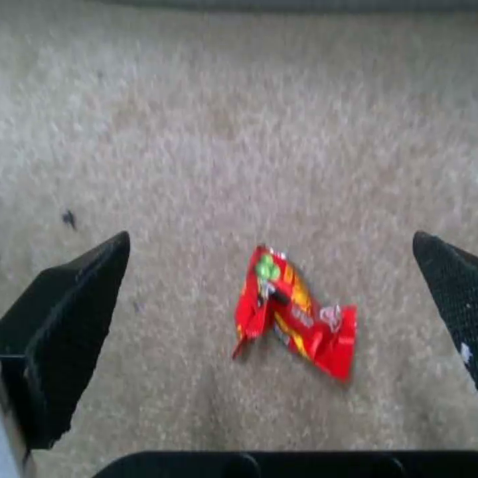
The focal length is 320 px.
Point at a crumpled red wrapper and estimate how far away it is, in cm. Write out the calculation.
Position in the image: (295, 311)
Edges: (238, 299), (357, 325)
Apparent size = √((357 - 238)² + (325 - 299)²) = 122 px
Real size ≈ 7.5 cm
Distance = focal length × real size / apparent size = 320 × 7.5 / 122 = 19.7 cm
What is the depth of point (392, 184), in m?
0.237
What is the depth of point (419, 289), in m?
0.210
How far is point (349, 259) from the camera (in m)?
0.221
